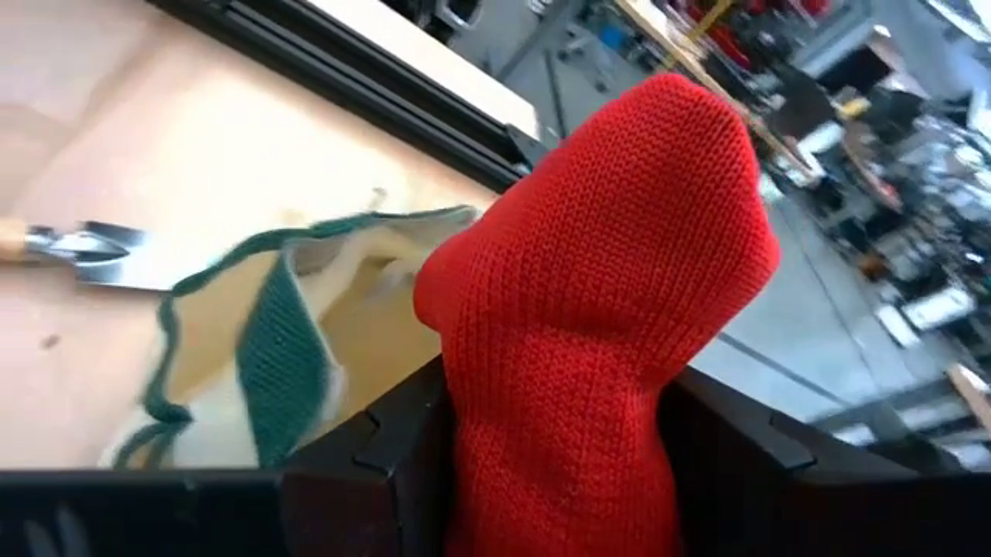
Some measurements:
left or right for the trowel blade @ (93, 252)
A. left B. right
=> A. left
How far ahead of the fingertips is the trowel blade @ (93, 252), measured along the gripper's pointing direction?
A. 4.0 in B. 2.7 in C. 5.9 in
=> A. 4.0 in
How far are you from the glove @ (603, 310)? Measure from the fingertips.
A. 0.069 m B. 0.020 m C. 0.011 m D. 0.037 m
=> D. 0.037 m
